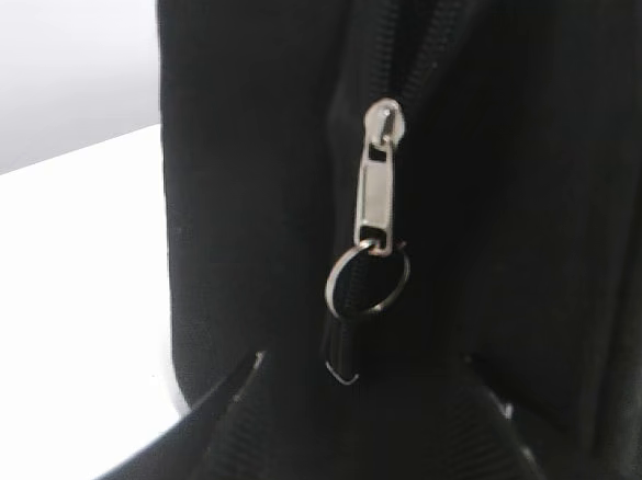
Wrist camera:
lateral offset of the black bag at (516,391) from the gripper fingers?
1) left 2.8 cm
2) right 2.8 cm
2)
